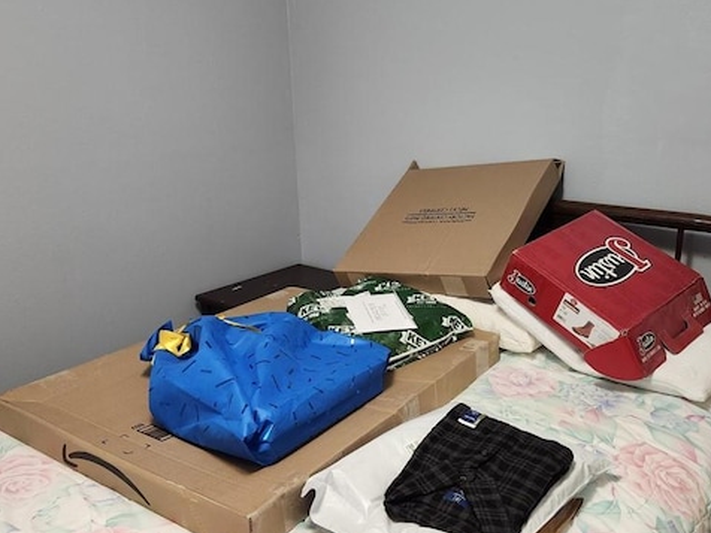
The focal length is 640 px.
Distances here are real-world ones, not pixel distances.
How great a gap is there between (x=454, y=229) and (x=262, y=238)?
937mm

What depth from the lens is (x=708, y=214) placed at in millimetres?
1614

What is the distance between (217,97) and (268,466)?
150 cm

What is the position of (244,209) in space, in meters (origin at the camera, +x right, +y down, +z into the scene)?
(-0.41, -0.21, 2.39)

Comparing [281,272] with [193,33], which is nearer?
[193,33]

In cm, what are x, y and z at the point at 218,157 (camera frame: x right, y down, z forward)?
(-48, -38, 227)

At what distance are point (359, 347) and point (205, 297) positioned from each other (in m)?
1.04

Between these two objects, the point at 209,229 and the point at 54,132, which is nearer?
the point at 54,132

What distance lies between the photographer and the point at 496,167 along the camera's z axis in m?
1.87

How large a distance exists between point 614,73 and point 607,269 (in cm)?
58

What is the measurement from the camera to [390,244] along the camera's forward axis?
6.18ft

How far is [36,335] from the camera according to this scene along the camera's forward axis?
187cm

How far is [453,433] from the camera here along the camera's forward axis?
3.51ft

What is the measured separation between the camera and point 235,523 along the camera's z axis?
0.95 meters

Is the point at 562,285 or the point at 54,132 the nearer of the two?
the point at 562,285

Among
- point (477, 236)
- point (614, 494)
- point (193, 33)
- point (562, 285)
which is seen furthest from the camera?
point (193, 33)

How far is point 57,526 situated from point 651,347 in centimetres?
117

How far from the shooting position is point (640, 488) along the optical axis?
105cm

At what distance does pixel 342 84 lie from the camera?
2.32 m

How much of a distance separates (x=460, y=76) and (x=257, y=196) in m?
0.88

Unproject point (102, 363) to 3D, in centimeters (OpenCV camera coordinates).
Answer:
(-58, 22, 151)

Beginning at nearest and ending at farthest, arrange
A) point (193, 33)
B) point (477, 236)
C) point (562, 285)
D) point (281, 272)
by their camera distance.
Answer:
point (562, 285), point (477, 236), point (193, 33), point (281, 272)

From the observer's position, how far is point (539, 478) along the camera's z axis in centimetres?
95
